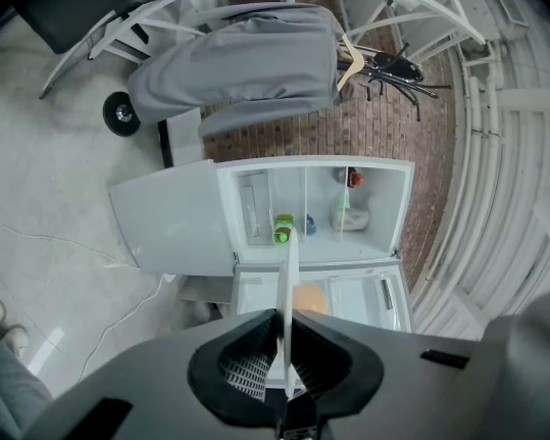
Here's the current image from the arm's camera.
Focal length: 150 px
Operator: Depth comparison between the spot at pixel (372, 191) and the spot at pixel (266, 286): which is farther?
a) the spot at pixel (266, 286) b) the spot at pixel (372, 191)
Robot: b) the spot at pixel (372, 191)
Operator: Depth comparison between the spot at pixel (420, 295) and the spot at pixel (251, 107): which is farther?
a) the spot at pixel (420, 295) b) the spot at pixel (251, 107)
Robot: a) the spot at pixel (420, 295)
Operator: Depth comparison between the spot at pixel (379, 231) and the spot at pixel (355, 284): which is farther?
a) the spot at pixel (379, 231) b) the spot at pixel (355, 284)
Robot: a) the spot at pixel (379, 231)
